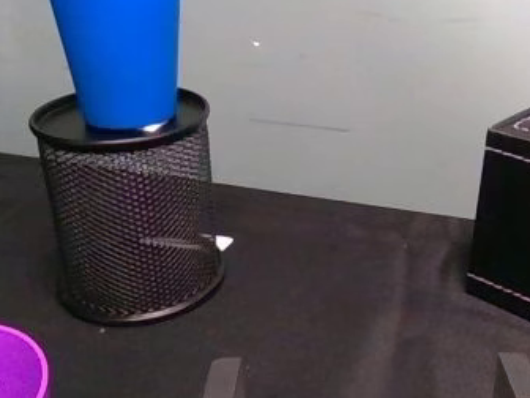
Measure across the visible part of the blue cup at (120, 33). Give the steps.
True span: about 5.1 cm
Endpoints: (59, 33), (179, 33)
Apparent span = 179 - 59 = 120 px
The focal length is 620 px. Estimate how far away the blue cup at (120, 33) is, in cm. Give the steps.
Distance = focal length * true span / apparent span = 620 * 5.1 / 120 = 26.4 cm
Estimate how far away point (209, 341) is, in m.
0.30
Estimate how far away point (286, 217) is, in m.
0.41
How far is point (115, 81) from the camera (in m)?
0.28
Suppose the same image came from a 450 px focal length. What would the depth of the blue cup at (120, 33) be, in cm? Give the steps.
Distance = focal length * true span / apparent span = 450 * 5.1 / 120 = 19.1 cm
